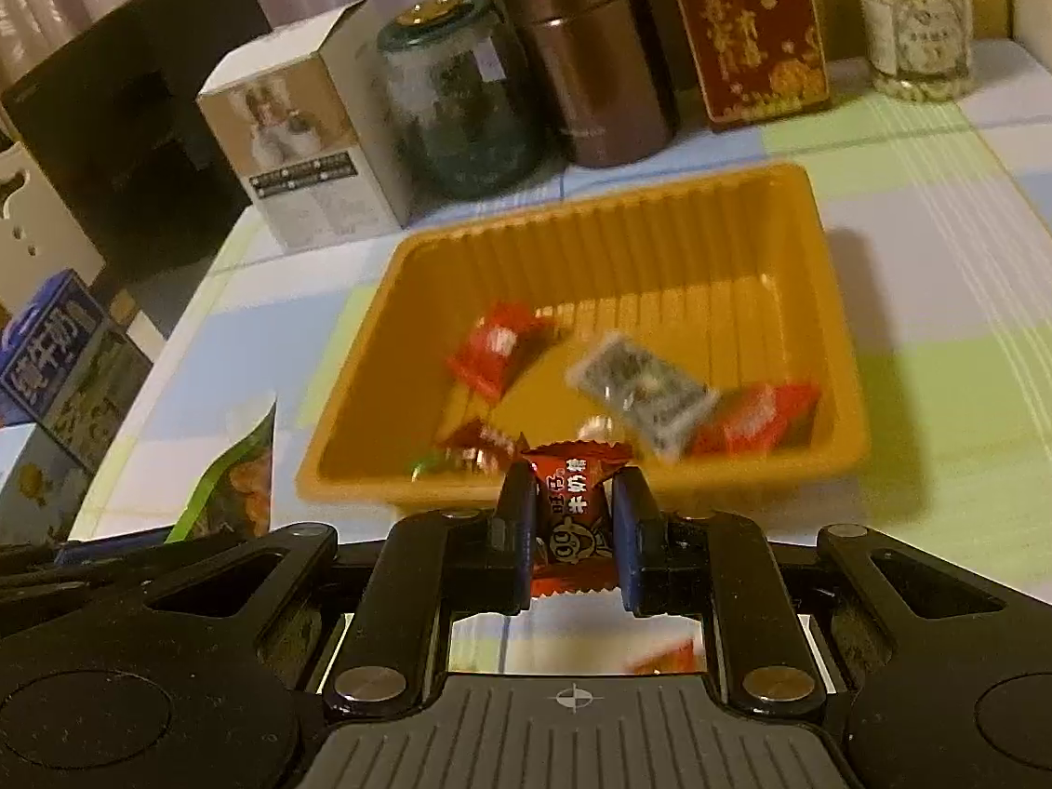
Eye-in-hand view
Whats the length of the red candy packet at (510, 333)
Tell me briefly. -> Somewhere around 0.062 metres.
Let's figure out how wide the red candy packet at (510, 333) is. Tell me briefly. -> 0.040 metres wide.
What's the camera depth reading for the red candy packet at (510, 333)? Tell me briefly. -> Approximately 0.423 metres.
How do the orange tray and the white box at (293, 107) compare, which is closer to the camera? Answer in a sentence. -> The orange tray sits closer.
